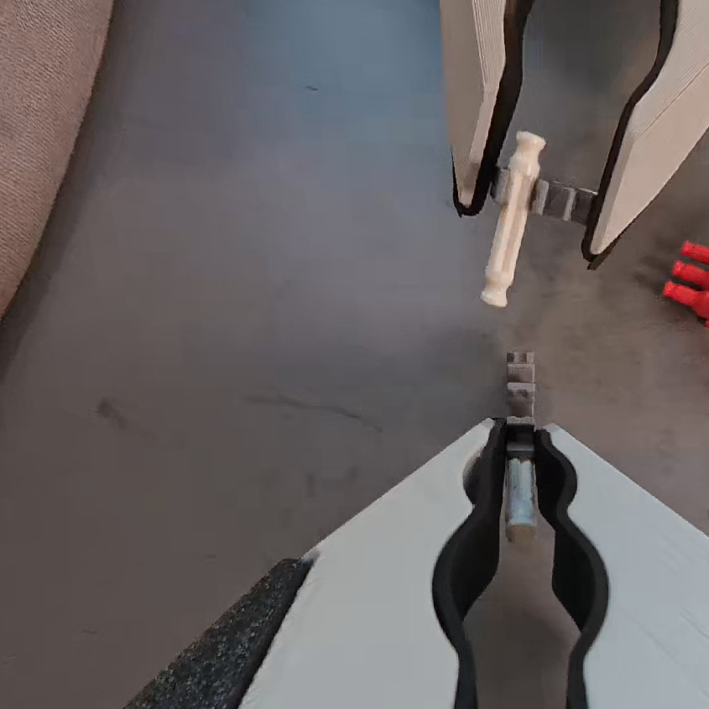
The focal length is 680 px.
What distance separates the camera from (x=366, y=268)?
195mm

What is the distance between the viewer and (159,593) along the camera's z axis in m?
0.171

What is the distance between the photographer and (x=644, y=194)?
0.138 metres

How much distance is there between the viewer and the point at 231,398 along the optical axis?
18.8 centimetres

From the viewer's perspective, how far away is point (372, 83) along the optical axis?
0.721ft

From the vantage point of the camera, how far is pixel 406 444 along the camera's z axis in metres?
0.171

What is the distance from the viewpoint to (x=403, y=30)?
0.225 meters
